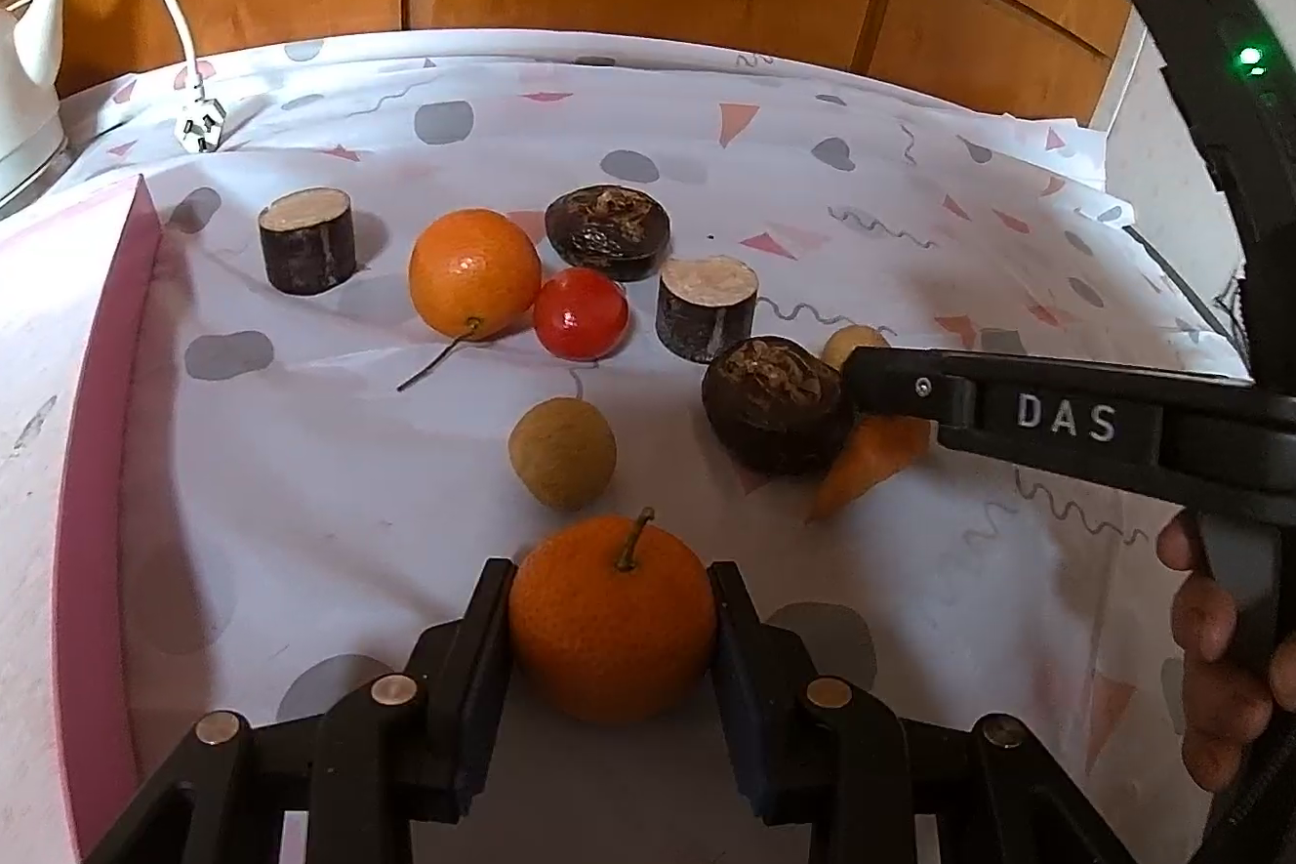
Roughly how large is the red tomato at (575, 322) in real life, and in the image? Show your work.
Real size ≈ 2.8 cm
Edges: (559, 356), (600, 274)
Size in the image = √((600 - 559)² + (356 - 274)²) = 92 px
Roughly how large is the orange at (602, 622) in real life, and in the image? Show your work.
Real size ≈ 3.5 cm
Edges: (512, 645), (711, 595)
Size in the image = √((711 - 512)² + (645 - 595)²) = 205 px
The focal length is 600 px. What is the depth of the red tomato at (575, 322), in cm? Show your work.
Distance from the camera = focal length × real size / size in the image = 600 × 2.8 / 92 = 18.3 cm
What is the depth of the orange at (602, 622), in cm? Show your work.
Distance from the camera = focal length × real size / size in the image = 600 × 3.5 / 205 = 10.2 cm
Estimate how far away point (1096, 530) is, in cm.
16.1
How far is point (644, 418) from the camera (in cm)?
17.0
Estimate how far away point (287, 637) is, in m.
0.109
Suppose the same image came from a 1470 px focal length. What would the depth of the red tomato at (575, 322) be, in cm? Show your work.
Distance from the camera = focal length × real size / size in the image = 1470 × 2.8 / 92 = 44.7 cm
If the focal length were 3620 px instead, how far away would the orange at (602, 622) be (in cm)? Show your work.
Distance from the camera = focal length × real size / size in the image = 3620 × 3.5 / 205 = 61.8 cm
